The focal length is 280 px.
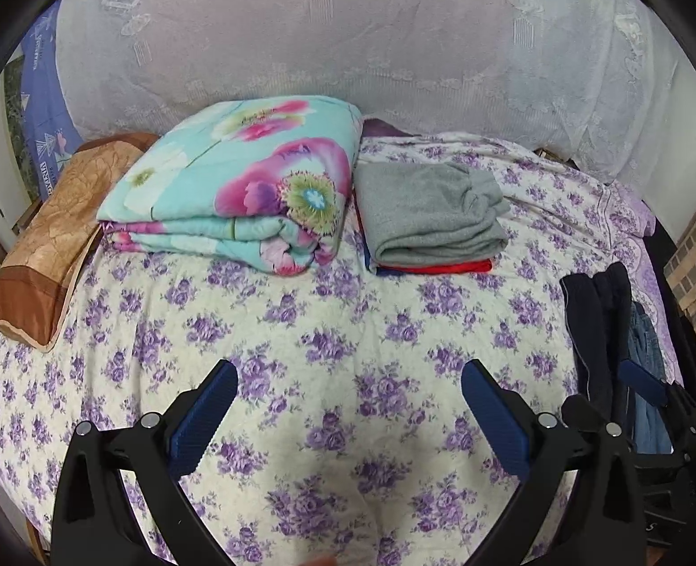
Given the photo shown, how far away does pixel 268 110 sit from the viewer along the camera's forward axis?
1.523ft

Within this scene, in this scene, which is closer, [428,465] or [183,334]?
[428,465]

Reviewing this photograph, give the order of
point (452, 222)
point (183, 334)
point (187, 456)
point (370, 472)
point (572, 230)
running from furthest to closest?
point (572, 230) → point (452, 222) → point (183, 334) → point (370, 472) → point (187, 456)

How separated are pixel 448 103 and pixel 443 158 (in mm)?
142

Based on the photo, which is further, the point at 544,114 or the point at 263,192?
the point at 544,114

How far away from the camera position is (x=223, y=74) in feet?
1.53

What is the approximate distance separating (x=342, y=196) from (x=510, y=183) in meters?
0.42

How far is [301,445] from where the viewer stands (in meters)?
0.25

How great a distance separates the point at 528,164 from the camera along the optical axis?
1.729 feet

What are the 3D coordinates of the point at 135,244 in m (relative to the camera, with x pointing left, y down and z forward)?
(0.369, -0.069, 0.370)

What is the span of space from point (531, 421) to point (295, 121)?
52.8 centimetres

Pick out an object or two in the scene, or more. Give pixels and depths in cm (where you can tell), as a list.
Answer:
- folded floral quilt [244, 185]: 32.2 cm
- red garment [440, 266]: 40.6 cm
- brown pillow [48, 243]

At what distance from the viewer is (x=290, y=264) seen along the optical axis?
357mm

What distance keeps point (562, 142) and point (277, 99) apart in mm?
716

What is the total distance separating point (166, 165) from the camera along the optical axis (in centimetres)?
37.0

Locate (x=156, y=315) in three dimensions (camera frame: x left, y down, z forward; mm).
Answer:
(265, 44, 313)

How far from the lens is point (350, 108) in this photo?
20.85 inches

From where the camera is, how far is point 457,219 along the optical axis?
1.163 ft
